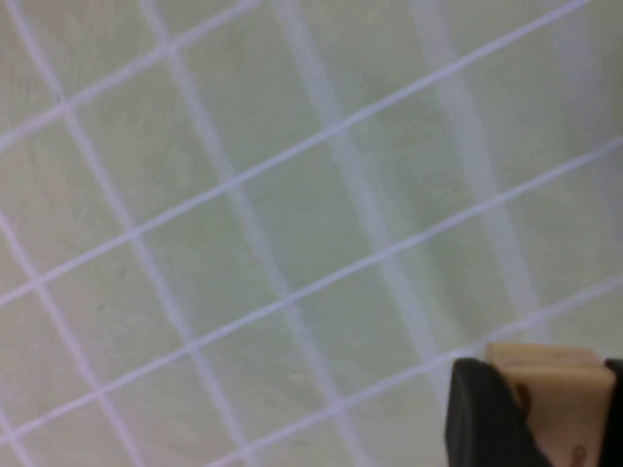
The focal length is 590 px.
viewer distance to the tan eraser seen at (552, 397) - 11 cm
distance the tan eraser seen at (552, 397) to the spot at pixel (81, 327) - 17 cm
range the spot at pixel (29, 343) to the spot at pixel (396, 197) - 15 cm
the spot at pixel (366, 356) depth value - 23 cm
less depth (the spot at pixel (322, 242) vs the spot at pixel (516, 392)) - The spot at pixel (516, 392)
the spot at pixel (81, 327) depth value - 22 cm
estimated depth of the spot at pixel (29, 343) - 22 cm
